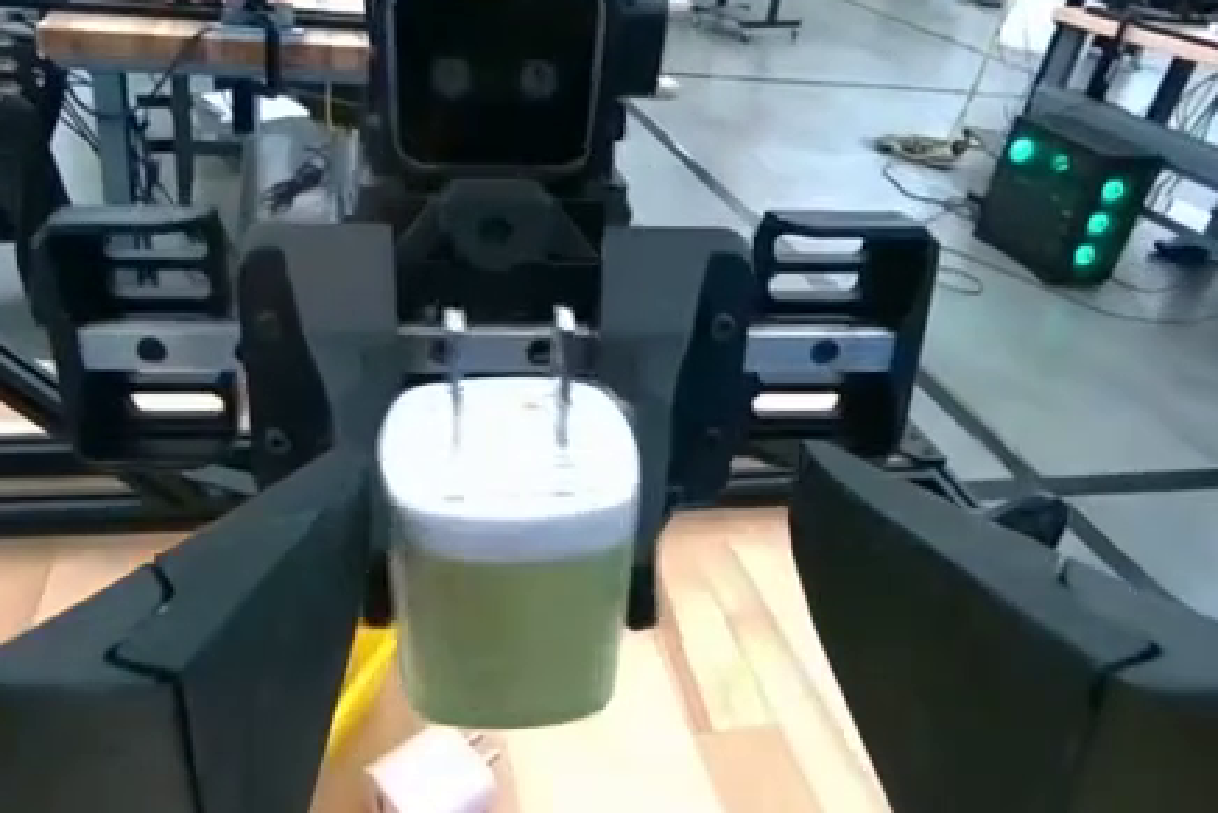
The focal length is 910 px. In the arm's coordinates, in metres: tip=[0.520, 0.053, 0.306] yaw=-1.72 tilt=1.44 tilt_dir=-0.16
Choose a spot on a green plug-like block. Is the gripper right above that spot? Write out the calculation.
Green plug-like block: at (504, 546)
Spot straight below the gripper: (592, 486)
Offset right in the image ≈ -0.011 m
Offset up in the image ≈ -0.013 m
Image right, in the arm's axes = (cos(yaw), sin(yaw)) = (cos(-1.72), sin(-1.72)) = (-0.149, -0.989)
Image up, in the arm's axes = (-sin(yaw), cos(yaw)) = (0.989, -0.149)
Move = offset right × image right + offset up × image up = -0.011 × (-0.149, -0.989) + (-0.013) × (0.989, -0.149) = (-0.011, 0.013) m
Goal = tip + move = (0.520, 0.053) + (-0.011, 0.013) = (0.509, 0.066) m
Distance to move = √((-0.011)² + 0.013²) = 0.017 m
Lined up (within 0.02 m)? 0.017 < 0.02, so yes
